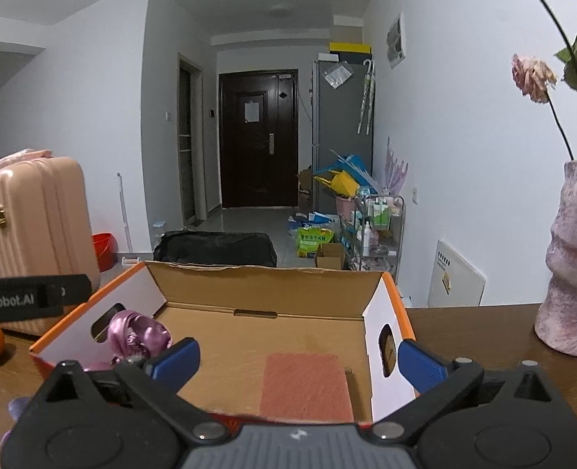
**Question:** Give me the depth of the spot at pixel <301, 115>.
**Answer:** 14.3 feet

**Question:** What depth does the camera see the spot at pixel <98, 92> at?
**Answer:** 7.1 feet

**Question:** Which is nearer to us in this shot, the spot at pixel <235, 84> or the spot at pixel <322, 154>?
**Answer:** the spot at pixel <322, 154>

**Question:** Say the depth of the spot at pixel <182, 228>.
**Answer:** 11.1 feet

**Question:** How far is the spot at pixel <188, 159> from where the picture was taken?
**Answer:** 11.9 feet

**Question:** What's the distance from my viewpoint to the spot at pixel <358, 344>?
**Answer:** 1.1 feet

